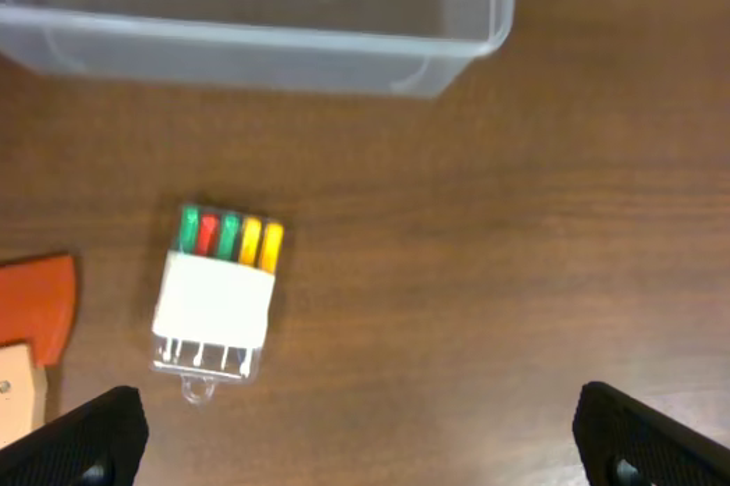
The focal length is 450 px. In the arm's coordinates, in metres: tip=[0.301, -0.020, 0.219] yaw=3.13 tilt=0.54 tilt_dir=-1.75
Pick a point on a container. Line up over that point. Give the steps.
Container: at (351, 45)
Spot straight below the gripper: (329, 320)
Offset right in the image ≈ 0.007 m
Offset up in the image ≈ 0.153 m
Image right, in the arm's axes = (cos(yaw), sin(yaw)) = (cos(3.13), sin(3.13)) = (-1.000, 0.012)
Image up, in the arm's axes = (-sin(yaw), cos(yaw)) = (-0.012, -1.000)
Move = offset right · image right + offset up · image up = 0.007 · (-1.000, 0.012) + 0.153 · (-0.012, -1.000) = (-0.009, -0.153) m
Target = tip + move = (0.301, -0.020) + (-0.009, -0.153) = (0.292, -0.173) m
Distance to move = √((-0.009)² + (-0.153)²) = 0.153 m
Lined up already (within 0.02 m)? 0.153 ≥ 0.02, so no
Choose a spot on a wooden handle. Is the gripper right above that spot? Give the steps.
Wooden handle: at (7, 379)
Spot straight below the gripper: (329, 320)
Offset right in the image ≈ -0.205 m
Offset up in the image ≈ -0.036 m
Image right, in the arm's axes = (cos(yaw), sin(yaw)) = (cos(3.13), sin(3.13)) = (-1.000, 0.012)
Image up, in the arm's axes = (-sin(yaw), cos(yaw)) = (-0.012, -1.000)
Move = offset right · image right + offset up · image up = -0.205 · (-1.000, 0.012) + (-0.036) · (-0.012, -1.000) = (0.205, 0.034) m
Target = tip + move = (0.301, -0.020) + (0.205, 0.034) = (0.506, 0.014) m
Distance to move = √(0.205² + 0.034²) = 0.208 m
Lined up (within 0.02 m)? 0.208 ≥ 0.02, so no
